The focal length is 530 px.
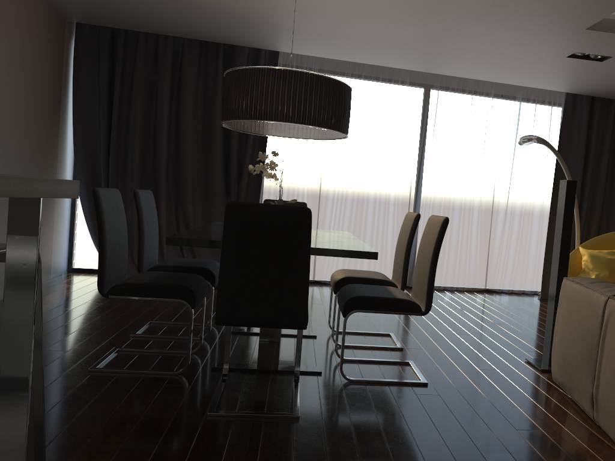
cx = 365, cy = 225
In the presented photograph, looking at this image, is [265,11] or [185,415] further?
[265,11]

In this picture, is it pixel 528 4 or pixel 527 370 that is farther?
pixel 528 4

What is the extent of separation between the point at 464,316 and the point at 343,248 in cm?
267

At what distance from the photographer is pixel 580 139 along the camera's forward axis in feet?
21.1

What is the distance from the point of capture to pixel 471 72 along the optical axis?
571 centimetres

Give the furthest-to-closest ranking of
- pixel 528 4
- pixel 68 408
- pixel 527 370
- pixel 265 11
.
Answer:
pixel 265 11, pixel 528 4, pixel 527 370, pixel 68 408

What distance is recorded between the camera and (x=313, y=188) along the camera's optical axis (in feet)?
20.1

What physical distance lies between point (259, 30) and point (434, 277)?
311cm

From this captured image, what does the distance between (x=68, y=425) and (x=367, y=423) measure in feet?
4.10

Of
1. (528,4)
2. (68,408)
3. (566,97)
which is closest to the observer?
(68,408)

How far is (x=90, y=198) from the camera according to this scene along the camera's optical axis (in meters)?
5.50

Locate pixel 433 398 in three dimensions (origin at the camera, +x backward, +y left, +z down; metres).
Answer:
(-2.80, -0.36, 0.92)

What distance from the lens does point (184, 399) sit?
251 cm

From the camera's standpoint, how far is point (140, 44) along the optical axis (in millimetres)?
5408

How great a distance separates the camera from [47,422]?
7.09 ft

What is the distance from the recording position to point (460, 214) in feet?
21.4

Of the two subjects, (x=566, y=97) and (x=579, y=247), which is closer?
(x=579, y=247)

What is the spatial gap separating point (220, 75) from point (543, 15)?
3.31 metres

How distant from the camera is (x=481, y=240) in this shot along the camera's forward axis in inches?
262

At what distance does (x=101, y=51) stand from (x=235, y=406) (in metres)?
4.39

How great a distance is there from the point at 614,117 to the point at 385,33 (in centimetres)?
358

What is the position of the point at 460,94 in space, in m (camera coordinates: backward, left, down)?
(-6.45, -1.16, -1.60)

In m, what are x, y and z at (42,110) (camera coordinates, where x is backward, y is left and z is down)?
(-4.68, 2.86, -1.01)
